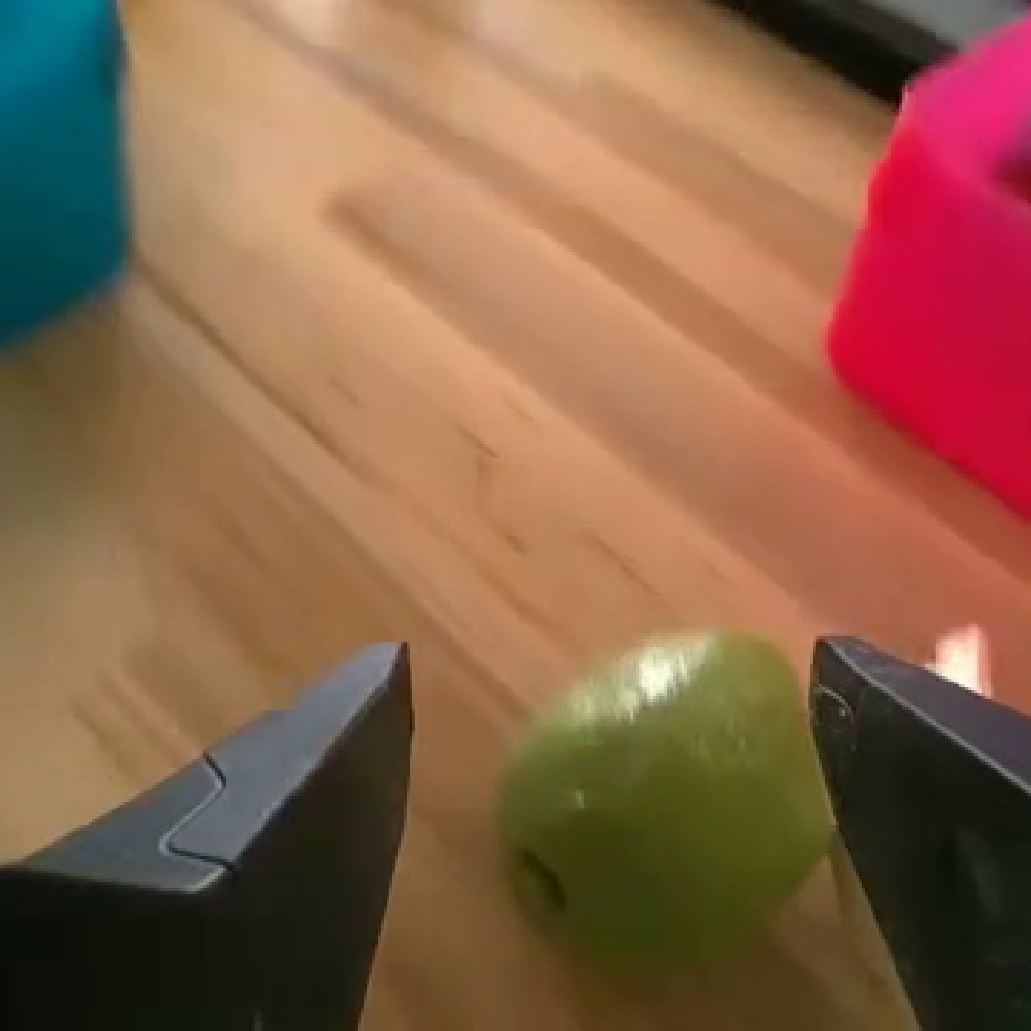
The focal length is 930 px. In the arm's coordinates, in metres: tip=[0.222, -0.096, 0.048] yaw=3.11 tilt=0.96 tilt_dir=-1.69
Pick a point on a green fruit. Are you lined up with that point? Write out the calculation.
Green fruit: at (662, 794)
Where the gripper would land if lowered vertically: (586, 762)
Gap right in the picture ~ 0.010 m
Gap up in the picture ~ -0.005 m
Picture right, in the arm's axes = (cos(yaw), sin(yaw)) = (cos(3.11), sin(3.11)) = (-1.000, 0.032)
Picture up, in the arm's axes = (-sin(yaw), cos(yaw)) = (-0.032, -1.000)
Move = gap right * picture right + gap up * picture up = 0.010 * (-1.000, 0.032) + (-0.005) * (-0.032, -1.000) = (-0.010, 0.005) m
Goal = tip + move = (0.222, -0.096) + (-0.010, 0.005) = (0.212, -0.091) m
Distance to move = sqrt((-0.010)**2 + 0.005**2) = 0.011 m
Lined up (within 0.02 m)? 0.011 < 0.02, so yes
